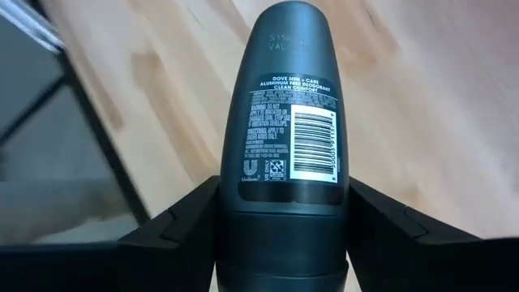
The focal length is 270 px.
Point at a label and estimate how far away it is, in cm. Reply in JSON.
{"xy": [290, 151], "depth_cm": 7.4}
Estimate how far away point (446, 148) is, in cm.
18.9
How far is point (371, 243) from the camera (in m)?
0.08
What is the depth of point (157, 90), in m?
0.26
